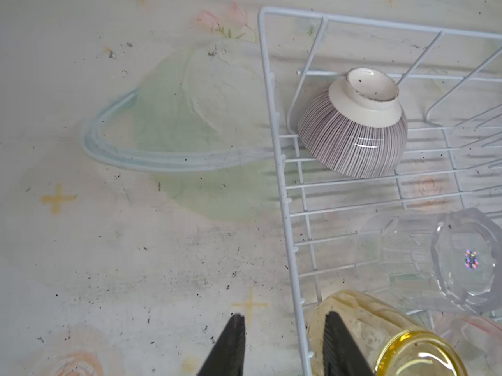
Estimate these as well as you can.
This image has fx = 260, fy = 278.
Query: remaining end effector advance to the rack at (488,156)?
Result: 10.7 inches
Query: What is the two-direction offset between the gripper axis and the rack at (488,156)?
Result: Right: 11.2 inches, down: 1.8 inches
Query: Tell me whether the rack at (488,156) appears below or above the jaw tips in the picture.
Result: Above
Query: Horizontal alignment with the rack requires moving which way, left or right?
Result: Right
